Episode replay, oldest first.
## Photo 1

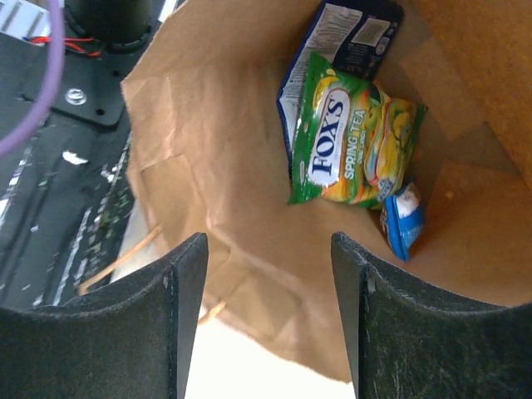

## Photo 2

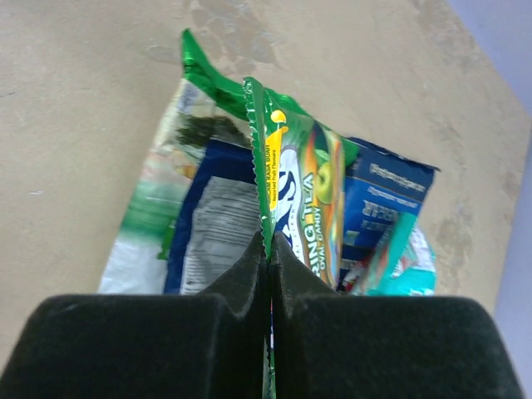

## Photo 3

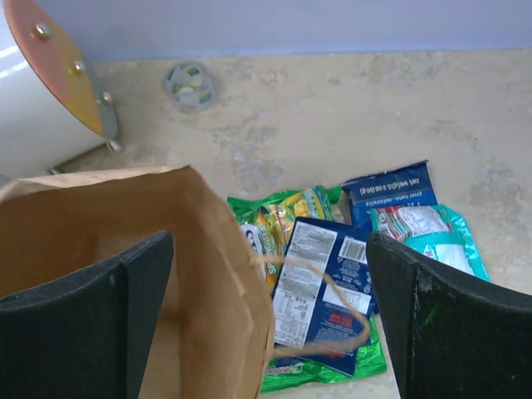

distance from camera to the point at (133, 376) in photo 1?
2.8 inches from the camera.

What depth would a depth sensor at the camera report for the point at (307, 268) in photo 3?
Somewhere near 17.2 inches.

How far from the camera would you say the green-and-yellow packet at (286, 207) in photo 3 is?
Around 18.5 inches.

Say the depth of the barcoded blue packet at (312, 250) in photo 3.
The camera is 17.0 inches from the barcoded blue packet at (312, 250) in photo 3.

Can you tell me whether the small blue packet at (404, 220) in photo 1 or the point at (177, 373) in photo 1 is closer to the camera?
The point at (177, 373) in photo 1 sits closer.

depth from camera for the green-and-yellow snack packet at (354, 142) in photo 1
I'd estimate 13.2 inches.

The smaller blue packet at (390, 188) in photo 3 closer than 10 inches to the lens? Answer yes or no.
no

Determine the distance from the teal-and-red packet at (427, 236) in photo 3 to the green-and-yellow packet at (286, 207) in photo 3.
Close to 7.9 inches.

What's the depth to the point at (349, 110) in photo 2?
Approximately 13.8 inches.

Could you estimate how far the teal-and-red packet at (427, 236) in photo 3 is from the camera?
17.7 inches.

